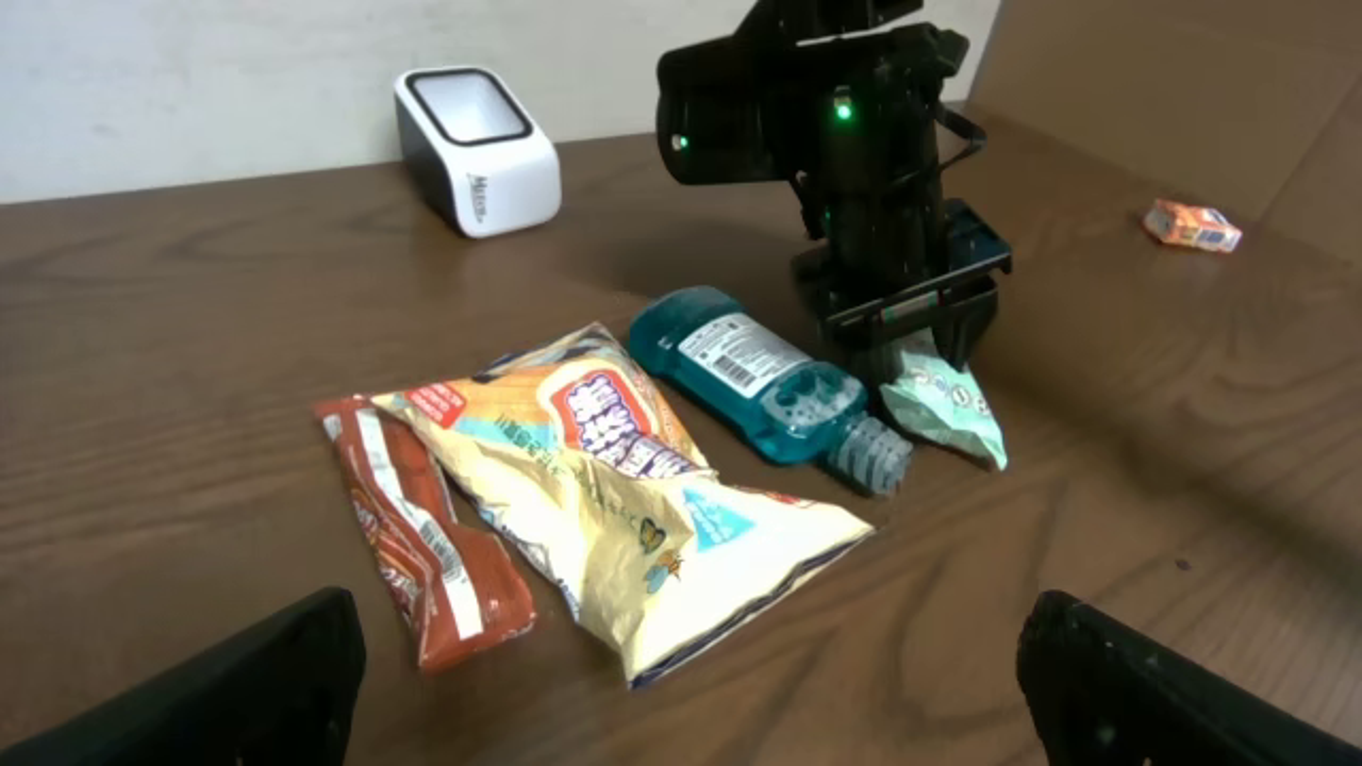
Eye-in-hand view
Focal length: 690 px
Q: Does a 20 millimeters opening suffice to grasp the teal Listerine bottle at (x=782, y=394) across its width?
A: No
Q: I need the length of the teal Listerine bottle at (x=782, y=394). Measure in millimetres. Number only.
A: 171
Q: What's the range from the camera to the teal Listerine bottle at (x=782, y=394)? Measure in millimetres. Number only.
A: 366
